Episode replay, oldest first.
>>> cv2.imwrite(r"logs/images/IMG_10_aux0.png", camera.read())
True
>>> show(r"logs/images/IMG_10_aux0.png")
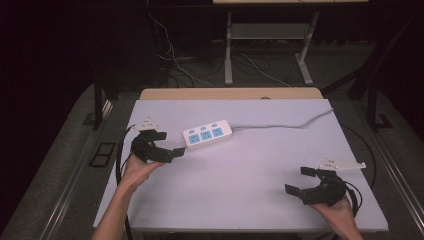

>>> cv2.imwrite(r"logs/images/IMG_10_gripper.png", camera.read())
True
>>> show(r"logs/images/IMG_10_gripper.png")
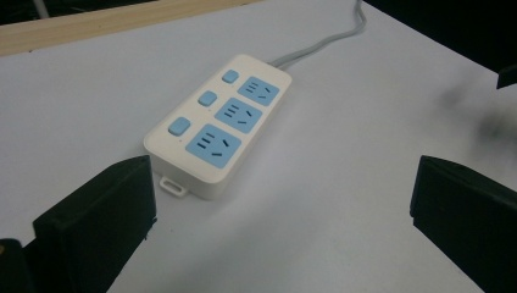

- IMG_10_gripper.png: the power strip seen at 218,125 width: 2.8in
